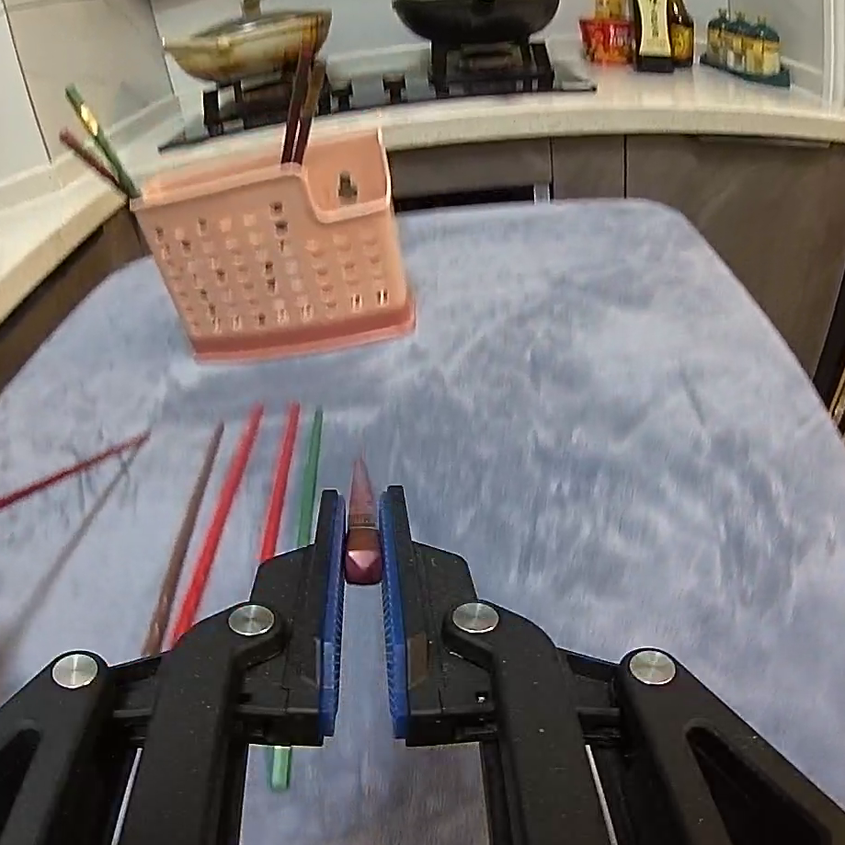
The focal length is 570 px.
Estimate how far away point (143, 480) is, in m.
0.35
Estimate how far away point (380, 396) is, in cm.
37.6
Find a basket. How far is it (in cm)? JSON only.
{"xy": [271, 257], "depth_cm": 39.2}
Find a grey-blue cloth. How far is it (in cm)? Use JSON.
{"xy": [593, 419], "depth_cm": 31.8}
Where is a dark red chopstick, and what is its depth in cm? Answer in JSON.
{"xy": [251, 428], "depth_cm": 37.2}
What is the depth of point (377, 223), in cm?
38.2
